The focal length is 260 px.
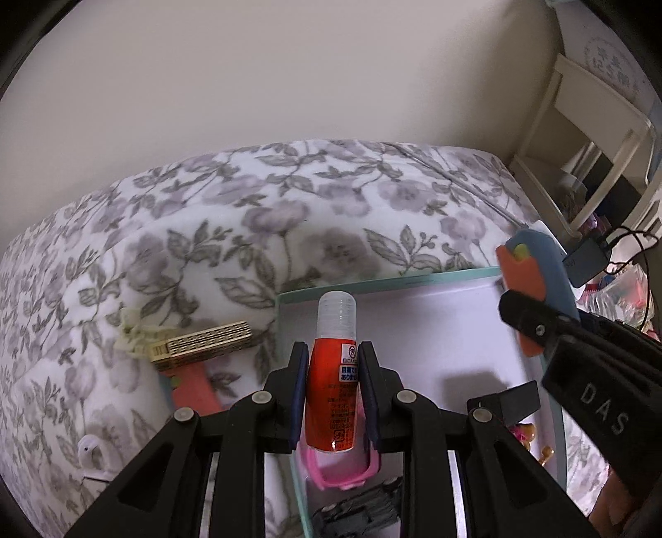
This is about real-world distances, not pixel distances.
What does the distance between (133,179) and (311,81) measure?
0.315 metres

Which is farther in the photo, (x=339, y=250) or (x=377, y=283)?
(x=339, y=250)

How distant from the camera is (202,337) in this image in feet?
0.535

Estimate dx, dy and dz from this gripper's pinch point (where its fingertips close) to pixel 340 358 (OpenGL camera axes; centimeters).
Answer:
(0.5, 0.3, 2.4)

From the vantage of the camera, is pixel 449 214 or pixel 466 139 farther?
pixel 466 139

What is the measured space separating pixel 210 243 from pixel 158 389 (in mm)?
151

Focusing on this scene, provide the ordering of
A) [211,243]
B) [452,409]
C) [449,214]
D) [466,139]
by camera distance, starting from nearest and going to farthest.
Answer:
1. [452,409]
2. [211,243]
3. [449,214]
4. [466,139]

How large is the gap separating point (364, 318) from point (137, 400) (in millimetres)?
216

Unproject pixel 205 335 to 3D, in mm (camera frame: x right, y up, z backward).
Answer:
(-89, -37, -166)

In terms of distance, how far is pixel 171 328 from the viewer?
0.188 m

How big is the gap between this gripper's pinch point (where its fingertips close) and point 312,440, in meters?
0.048

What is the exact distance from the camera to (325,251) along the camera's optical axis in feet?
0.784

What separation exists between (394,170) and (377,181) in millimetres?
41

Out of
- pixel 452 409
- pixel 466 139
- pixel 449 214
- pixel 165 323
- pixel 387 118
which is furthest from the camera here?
pixel 466 139

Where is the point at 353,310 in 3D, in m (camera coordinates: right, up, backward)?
(0.011, -0.013, -0.124)

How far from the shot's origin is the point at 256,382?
18.0 centimetres

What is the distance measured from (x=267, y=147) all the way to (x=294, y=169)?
0.075 metres

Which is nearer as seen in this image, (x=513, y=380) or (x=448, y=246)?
(x=513, y=380)

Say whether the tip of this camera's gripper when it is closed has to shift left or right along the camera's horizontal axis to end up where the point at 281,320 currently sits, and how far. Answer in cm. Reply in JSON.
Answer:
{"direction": "left", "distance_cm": 3.7}

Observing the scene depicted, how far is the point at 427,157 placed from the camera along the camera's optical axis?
333 millimetres

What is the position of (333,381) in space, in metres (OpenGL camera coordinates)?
(0.001, -0.041, -0.102)

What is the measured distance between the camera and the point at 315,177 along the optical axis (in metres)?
0.291

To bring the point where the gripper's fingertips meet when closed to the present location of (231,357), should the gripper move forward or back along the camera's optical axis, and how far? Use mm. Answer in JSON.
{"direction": "forward", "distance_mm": 57}

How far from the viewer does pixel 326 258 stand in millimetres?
235

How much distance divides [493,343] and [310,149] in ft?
1.071

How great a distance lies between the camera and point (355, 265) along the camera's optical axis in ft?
0.765

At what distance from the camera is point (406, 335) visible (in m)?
0.200
